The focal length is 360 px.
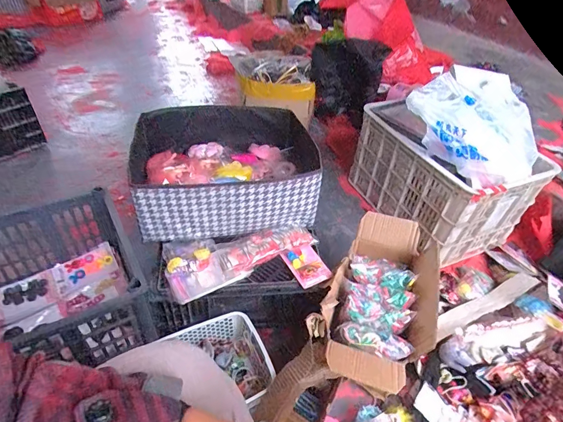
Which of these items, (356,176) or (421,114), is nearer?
(421,114)

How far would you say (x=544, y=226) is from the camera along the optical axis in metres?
1.114

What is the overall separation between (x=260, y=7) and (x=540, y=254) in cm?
205.9

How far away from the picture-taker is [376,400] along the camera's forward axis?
792 mm

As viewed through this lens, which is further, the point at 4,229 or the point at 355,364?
the point at 4,229

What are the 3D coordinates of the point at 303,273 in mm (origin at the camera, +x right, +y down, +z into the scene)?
(47, 137, 783)

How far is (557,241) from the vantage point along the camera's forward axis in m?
1.076

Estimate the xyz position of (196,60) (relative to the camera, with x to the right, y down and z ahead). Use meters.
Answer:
(-0.514, -0.905, 2.153)

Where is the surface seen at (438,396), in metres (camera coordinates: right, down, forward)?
(0.334, 0.396, 0.760)

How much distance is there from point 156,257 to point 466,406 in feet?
2.513

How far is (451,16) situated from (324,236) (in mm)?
2112

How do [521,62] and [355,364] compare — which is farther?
[521,62]

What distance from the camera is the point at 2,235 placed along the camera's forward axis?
795 millimetres

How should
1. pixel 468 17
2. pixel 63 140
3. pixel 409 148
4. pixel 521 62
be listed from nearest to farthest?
pixel 409 148, pixel 63 140, pixel 521 62, pixel 468 17

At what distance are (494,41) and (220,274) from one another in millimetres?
2398

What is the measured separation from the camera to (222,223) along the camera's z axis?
2.670 feet

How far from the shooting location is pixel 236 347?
81.7 centimetres

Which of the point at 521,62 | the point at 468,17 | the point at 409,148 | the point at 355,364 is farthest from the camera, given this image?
the point at 468,17

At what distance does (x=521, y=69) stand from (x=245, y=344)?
2046 mm

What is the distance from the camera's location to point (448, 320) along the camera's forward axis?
2.924 ft

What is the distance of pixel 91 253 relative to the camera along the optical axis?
2.988 ft

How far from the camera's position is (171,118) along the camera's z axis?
0.951 meters

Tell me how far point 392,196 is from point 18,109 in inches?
55.12
